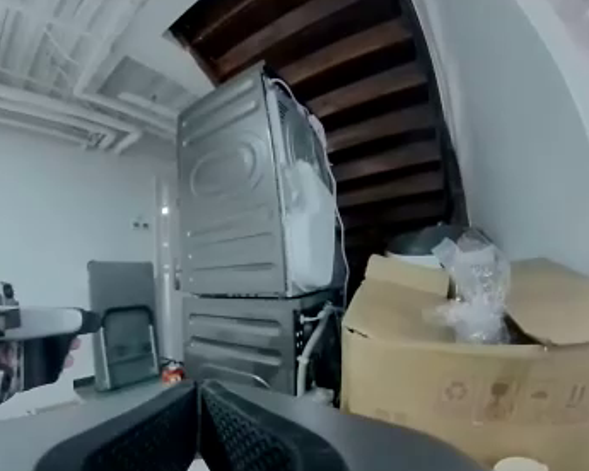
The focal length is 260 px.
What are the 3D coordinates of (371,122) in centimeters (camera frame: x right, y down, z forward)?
(54.9, -76.4, 177.1)

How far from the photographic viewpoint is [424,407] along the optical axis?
13.97 inches

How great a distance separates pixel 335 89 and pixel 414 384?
1.75m

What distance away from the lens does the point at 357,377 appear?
16.47 inches

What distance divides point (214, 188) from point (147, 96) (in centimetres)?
167.2

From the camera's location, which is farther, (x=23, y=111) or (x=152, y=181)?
(x=152, y=181)

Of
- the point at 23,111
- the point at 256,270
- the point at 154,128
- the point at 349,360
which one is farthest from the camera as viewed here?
the point at 154,128

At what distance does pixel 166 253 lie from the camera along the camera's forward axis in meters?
2.36

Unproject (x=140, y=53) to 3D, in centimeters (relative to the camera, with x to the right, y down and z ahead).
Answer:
(-88.1, -120.0, 126.4)

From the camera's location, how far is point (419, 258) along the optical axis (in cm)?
119.9

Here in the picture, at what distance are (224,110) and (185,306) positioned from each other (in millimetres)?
805

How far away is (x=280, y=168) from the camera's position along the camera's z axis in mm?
848

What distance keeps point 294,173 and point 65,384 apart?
227.5 centimetres

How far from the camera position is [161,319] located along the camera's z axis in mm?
2170

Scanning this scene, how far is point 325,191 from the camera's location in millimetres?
1023

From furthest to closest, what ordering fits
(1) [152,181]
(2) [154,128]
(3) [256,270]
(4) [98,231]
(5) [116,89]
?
1. (1) [152,181]
2. (2) [154,128]
3. (4) [98,231]
4. (5) [116,89]
5. (3) [256,270]

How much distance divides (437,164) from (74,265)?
9.680 ft

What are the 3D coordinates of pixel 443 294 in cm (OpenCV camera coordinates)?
(46.2, 17.0, 78.7)

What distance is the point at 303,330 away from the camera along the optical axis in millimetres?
776

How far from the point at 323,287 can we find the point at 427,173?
5.297 ft

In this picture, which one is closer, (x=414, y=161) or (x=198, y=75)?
(x=198, y=75)

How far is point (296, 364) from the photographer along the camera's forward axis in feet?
2.43

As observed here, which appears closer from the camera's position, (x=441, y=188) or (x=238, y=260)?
(x=238, y=260)
